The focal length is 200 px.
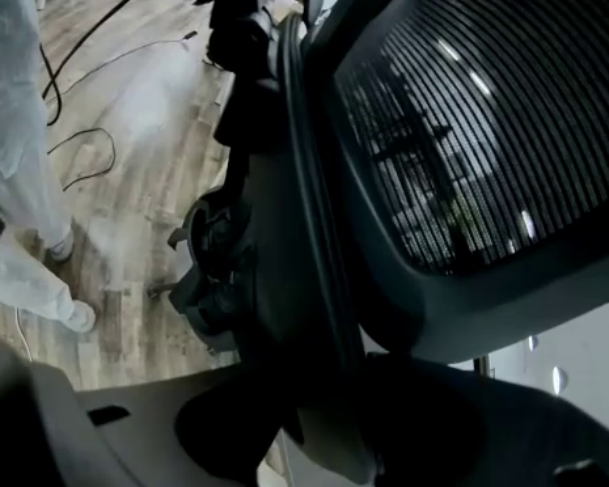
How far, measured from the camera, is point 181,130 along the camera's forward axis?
107.1cm

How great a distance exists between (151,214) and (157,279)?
318mm

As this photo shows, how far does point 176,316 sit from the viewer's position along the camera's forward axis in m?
0.81

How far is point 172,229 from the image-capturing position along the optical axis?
0.91 metres

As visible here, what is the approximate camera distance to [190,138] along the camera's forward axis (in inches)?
43.23

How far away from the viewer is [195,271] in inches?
16.58

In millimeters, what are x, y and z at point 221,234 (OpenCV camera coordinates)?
(-177, -19, 416)

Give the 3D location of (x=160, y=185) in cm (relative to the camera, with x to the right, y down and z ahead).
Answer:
(-75.4, -30.8, 92.2)

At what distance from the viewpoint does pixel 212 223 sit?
0.44 metres

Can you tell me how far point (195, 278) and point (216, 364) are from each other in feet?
2.21

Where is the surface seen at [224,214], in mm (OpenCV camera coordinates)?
(-180, -67, 437)

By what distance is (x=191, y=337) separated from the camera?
0.82 metres

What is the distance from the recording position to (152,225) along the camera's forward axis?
2.798ft

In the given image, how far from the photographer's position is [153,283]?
791 mm
